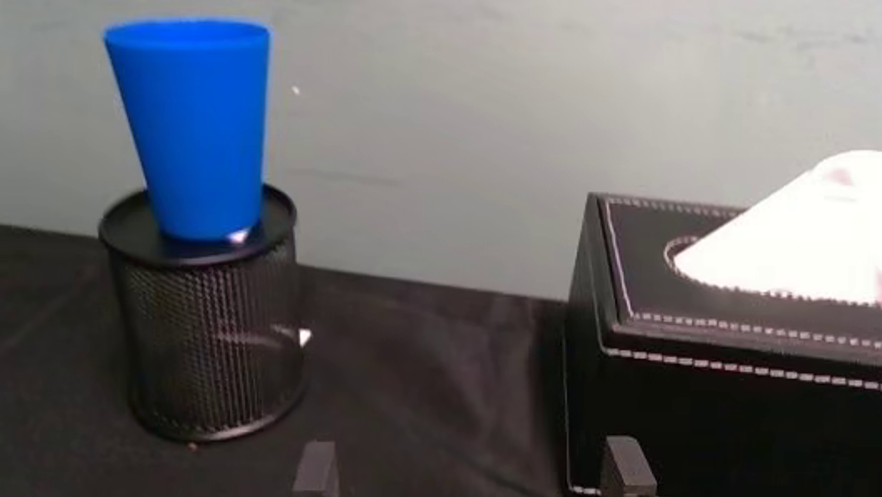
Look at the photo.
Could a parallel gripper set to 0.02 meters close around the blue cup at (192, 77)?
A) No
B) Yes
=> A)
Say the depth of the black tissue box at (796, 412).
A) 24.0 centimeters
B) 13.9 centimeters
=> A)
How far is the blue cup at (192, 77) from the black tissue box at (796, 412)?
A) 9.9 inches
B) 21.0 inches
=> A)
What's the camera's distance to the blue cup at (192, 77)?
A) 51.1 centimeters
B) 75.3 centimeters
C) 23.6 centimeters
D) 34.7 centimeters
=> C)
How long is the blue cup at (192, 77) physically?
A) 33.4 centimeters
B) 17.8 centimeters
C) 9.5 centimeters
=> C)
